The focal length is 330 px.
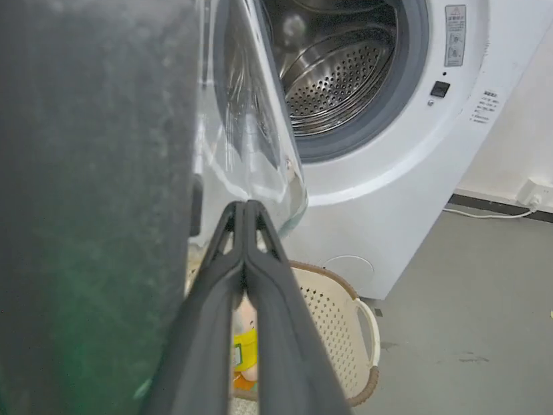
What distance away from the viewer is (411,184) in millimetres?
562

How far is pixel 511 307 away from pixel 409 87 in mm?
691

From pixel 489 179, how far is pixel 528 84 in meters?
0.333

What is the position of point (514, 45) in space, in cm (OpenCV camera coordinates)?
(31.8, -21.7, 43.5)

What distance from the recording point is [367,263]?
0.672m

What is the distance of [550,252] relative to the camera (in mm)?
1107

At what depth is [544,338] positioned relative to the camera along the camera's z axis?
0.799 metres

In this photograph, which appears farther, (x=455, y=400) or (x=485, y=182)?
(x=485, y=182)

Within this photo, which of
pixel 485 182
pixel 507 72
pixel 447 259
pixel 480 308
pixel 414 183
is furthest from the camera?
pixel 485 182

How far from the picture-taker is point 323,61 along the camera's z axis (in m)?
0.805

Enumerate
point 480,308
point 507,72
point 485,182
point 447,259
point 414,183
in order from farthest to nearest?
point 485,182
point 447,259
point 480,308
point 414,183
point 507,72

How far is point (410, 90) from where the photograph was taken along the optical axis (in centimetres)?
49.2

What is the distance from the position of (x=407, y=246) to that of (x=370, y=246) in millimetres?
69

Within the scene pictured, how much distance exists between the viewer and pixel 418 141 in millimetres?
536

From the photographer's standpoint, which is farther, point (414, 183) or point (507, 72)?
point (414, 183)

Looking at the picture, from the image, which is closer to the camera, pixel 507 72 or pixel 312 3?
pixel 507 72

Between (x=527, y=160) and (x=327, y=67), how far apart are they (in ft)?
2.641

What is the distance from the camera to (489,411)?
0.624 meters

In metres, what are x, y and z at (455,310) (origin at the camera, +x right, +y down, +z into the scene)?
(0.422, 0.246, 0.810)

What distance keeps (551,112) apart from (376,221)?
2.813 ft

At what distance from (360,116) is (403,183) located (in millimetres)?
134

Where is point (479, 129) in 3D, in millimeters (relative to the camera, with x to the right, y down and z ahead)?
(306, -118, 505)

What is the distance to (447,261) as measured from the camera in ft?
3.149
